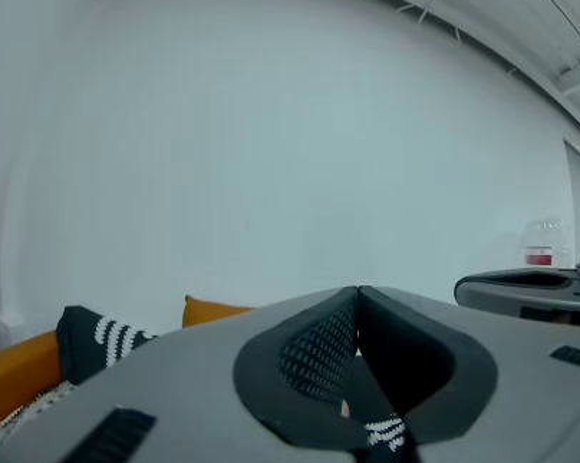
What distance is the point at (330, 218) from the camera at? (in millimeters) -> 889 millimeters
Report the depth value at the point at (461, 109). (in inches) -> 36.0 inches
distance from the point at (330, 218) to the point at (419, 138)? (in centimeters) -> 64.6 centimeters
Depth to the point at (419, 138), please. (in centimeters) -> 90.6 centimeters
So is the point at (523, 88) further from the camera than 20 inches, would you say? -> yes
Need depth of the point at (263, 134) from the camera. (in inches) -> 34.4 inches
